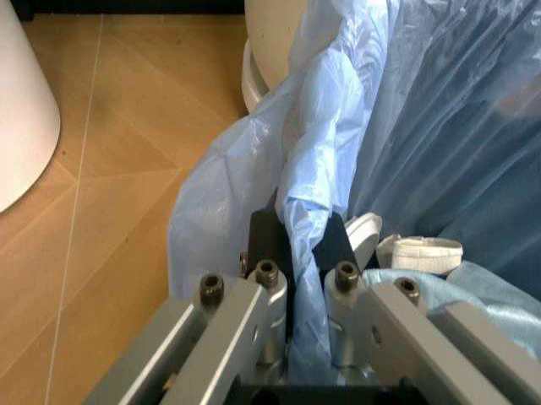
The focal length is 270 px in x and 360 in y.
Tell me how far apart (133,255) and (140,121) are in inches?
9.80

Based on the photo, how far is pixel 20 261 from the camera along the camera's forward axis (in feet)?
1.466

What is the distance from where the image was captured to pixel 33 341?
40.2cm

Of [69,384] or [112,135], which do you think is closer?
[69,384]

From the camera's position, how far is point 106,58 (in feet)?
2.233

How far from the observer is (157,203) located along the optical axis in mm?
528

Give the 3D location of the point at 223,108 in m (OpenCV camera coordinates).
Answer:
(-0.110, -0.172, 0.661)

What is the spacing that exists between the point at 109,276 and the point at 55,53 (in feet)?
1.597

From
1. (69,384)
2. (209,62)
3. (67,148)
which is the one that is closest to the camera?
(69,384)

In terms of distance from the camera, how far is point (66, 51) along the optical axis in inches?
26.36

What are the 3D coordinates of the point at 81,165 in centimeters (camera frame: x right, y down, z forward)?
(-37.0, -5.7, 54.0)

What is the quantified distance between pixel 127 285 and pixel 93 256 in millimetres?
74

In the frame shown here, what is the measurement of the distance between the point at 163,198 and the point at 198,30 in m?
0.434

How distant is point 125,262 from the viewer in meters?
0.470

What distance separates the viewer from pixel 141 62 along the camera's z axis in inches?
27.17

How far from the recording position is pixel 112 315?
0.432 meters

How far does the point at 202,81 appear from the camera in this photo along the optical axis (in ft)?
2.271

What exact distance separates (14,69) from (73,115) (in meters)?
0.158

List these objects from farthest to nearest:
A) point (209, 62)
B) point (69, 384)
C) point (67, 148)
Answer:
1. point (209, 62)
2. point (67, 148)
3. point (69, 384)

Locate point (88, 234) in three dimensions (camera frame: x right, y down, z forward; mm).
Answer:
(-319, 40, 483)

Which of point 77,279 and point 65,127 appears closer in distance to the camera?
point 77,279

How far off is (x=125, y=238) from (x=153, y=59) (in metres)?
0.390

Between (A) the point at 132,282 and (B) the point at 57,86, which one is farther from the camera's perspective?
(B) the point at 57,86
